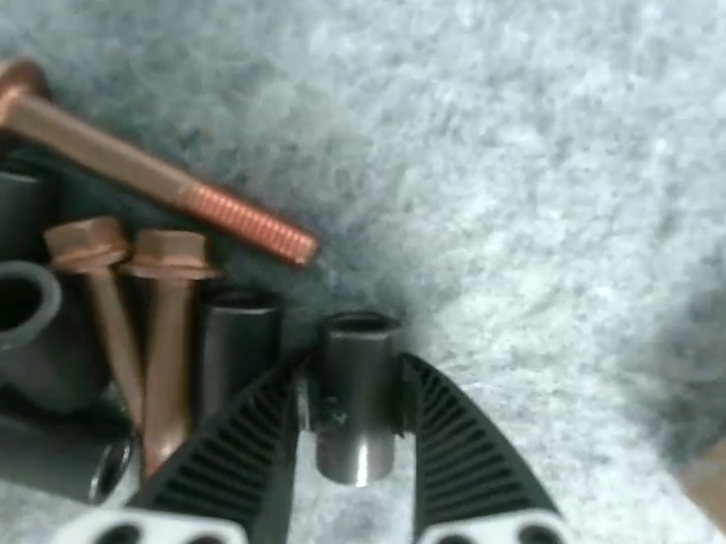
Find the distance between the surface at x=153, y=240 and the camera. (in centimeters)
10.4 cm.
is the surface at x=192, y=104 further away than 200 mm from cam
no
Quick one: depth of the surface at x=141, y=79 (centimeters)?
About 10.8 cm.
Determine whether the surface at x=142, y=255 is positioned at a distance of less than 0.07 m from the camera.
no
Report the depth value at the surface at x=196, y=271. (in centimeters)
Maybe 10.6 cm.
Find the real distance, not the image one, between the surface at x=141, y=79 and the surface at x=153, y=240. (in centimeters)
That's roughly 3.5 cm.
